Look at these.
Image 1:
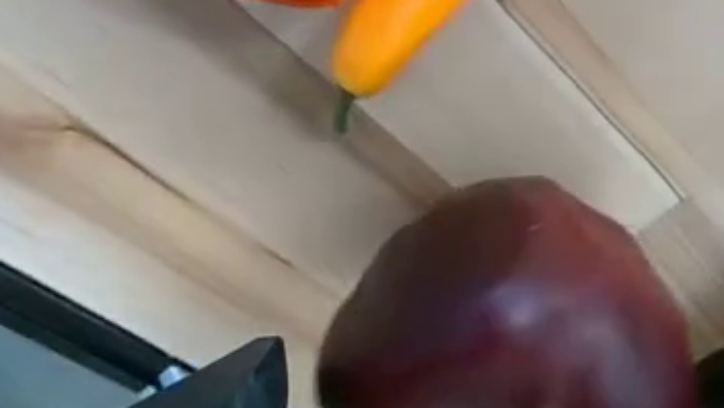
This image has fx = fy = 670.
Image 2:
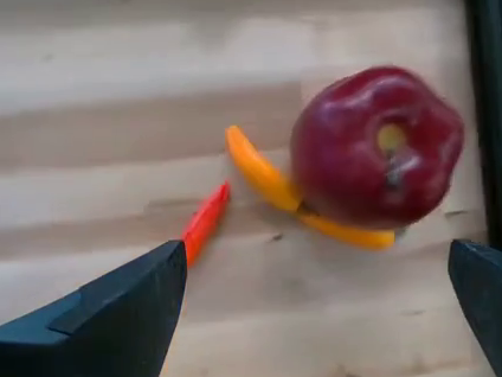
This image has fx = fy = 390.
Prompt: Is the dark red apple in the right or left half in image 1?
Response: Right.

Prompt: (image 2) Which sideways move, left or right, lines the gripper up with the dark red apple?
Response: Right.

